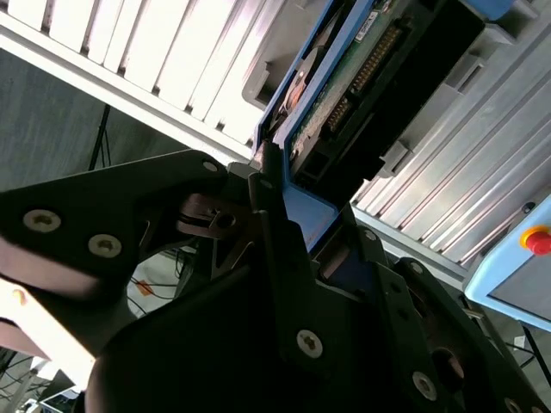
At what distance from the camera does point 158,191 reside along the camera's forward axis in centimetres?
9.0

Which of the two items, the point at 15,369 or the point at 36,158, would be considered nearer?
the point at 36,158

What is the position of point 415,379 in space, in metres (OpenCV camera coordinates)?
(0.029, 0.036, 0.070)

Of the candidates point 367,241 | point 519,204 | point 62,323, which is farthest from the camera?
point 519,204

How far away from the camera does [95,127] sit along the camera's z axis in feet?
4.168

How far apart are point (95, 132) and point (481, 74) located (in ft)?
4.263

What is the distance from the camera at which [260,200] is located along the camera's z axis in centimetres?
10.4

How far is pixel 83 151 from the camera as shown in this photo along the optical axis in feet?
4.335

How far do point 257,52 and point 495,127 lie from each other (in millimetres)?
287

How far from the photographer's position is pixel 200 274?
45.40 inches

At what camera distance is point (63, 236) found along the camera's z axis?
0.219 ft

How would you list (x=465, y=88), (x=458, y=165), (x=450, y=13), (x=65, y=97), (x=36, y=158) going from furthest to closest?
(x=36, y=158), (x=65, y=97), (x=458, y=165), (x=465, y=88), (x=450, y=13)

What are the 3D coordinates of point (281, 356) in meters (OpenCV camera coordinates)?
(0.001, 0.028, 0.062)

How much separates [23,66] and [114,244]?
4.774 ft

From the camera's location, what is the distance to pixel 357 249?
11.6 centimetres

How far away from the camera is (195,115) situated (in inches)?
15.39

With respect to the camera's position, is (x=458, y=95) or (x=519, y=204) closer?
(x=458, y=95)

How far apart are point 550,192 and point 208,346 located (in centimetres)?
52.9

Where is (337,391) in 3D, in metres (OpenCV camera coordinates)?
(0.012, 0.036, 0.065)

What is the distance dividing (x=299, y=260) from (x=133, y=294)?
5.309ft

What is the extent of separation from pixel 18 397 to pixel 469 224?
250.1 cm

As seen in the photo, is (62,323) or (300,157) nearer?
(62,323)

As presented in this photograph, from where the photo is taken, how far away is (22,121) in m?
1.269
